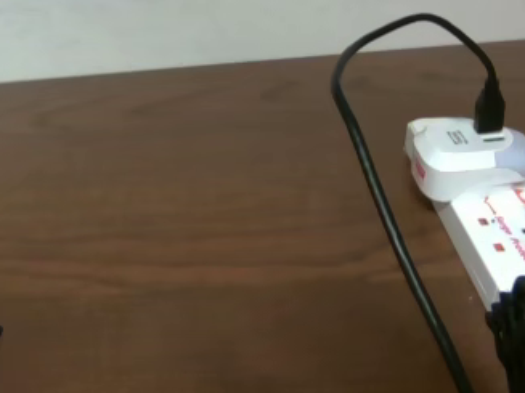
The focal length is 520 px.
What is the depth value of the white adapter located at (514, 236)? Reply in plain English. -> It's about 30.2 cm away.
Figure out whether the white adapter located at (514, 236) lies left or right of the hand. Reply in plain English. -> I'm going with right.
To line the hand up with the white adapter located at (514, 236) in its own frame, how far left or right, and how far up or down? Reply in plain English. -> The gripper should go 16.5 cm right and 10.4 cm down.
